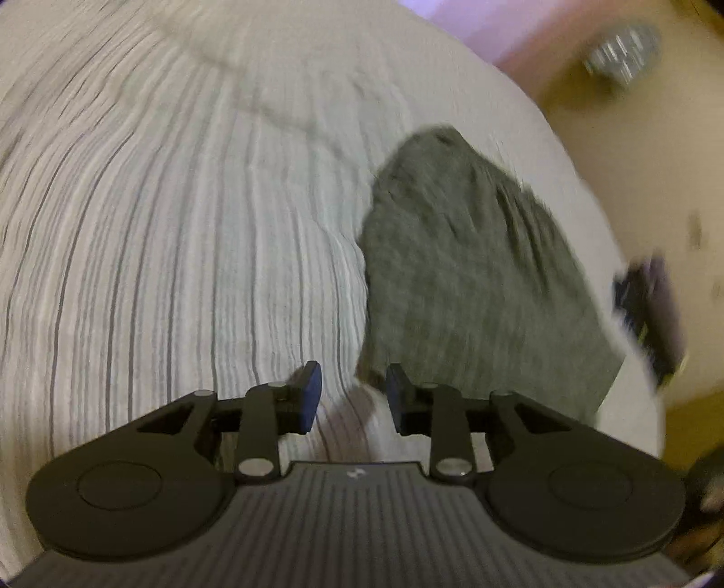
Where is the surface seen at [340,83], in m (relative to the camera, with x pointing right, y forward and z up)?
(-0.018, 0.315, 0.228)

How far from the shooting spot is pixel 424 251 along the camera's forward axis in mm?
253

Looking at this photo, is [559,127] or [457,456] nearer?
[457,456]

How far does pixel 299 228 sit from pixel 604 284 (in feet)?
2.432

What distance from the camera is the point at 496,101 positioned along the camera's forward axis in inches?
28.23

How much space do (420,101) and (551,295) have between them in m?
0.321

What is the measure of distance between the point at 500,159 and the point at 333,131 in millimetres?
368

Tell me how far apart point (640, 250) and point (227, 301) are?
199.7 cm

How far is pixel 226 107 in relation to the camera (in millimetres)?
207

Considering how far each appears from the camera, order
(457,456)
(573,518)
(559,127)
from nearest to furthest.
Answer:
(573,518) → (457,456) → (559,127)

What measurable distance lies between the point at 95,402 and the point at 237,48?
317 millimetres

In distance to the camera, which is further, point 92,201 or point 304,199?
point 304,199

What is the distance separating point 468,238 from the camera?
0.302 metres

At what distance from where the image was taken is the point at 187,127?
180 millimetres

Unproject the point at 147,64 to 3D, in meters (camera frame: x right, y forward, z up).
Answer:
(-0.165, 0.179, 0.180)

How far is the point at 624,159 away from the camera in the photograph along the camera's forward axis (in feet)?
4.325

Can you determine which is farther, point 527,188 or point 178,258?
point 527,188

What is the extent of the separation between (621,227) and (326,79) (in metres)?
1.873

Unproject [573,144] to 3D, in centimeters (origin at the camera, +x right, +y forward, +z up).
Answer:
(129.9, 156.9, 89.5)

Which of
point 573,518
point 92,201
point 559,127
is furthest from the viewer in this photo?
point 559,127

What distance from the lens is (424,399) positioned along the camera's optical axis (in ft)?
0.340

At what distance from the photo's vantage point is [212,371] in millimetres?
133

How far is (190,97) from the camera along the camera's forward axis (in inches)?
7.52
